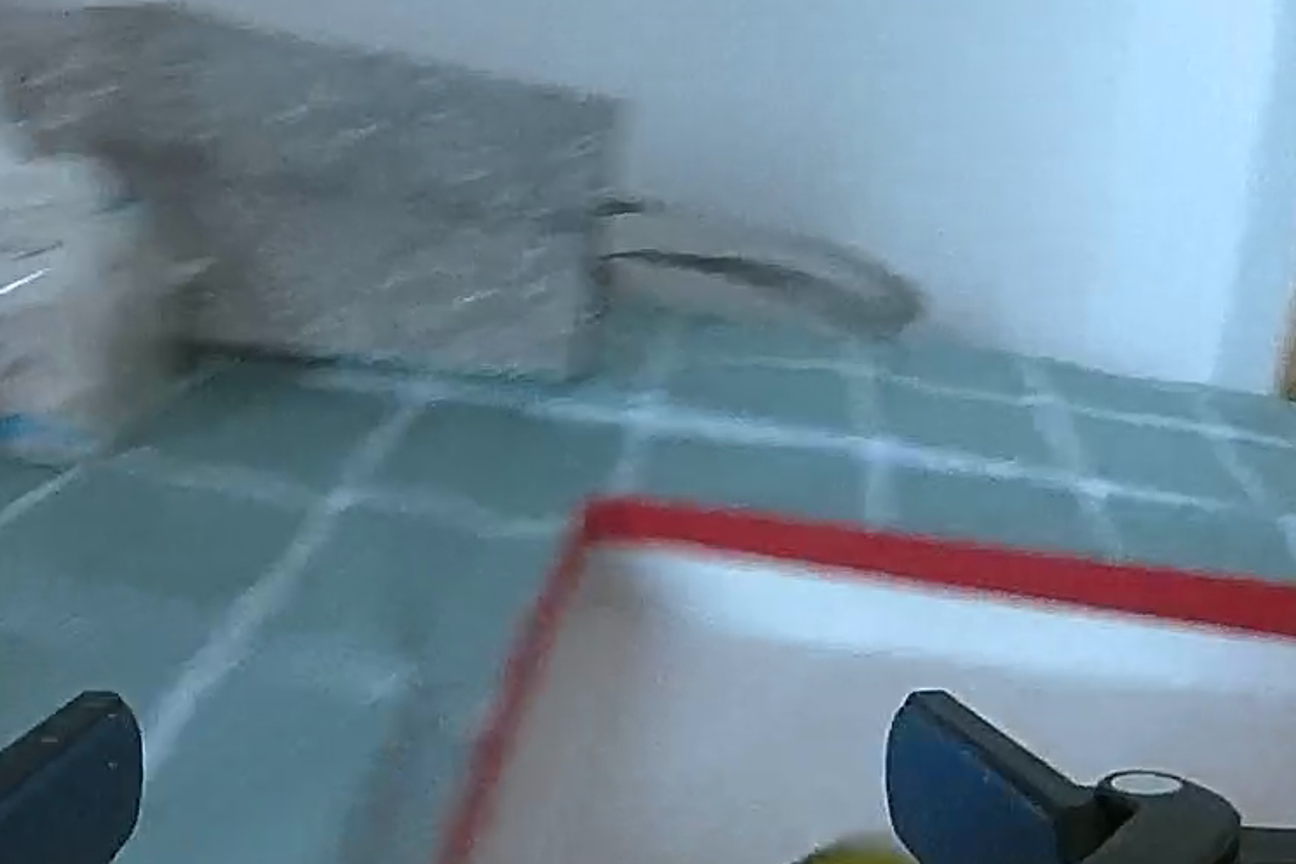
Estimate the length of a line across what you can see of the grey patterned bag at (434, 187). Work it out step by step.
Actual span ≈ 12.1 cm
Opposite edges: (397, 361), (460, 68)
Span in pixels = √((460 − 397)² + (361 − 68)²) = 300 px
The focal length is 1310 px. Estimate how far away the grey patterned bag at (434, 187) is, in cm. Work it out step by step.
Distance = focal length × actual span ÷ span in pixels = 1310 × 12.1 ÷ 300 = 52.8 cm
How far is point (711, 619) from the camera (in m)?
0.370
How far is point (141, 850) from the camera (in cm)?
26.1
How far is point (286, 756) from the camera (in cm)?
29.8
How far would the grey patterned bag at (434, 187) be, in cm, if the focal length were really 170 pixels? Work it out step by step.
Distance = focal length × actual span ÷ span in pixels = 170 × 12.1 ÷ 300 = 6.9 cm
